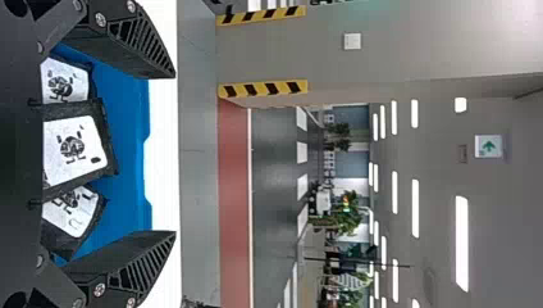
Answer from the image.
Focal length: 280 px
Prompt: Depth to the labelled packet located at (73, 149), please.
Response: 0.28 meters

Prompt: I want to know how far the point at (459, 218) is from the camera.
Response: 3.82 meters

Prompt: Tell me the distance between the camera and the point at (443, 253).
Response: 4.44 meters

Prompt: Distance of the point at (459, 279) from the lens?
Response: 3.79 meters

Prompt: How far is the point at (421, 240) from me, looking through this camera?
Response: 5.64 meters

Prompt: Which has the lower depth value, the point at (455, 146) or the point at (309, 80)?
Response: The point at (309, 80)

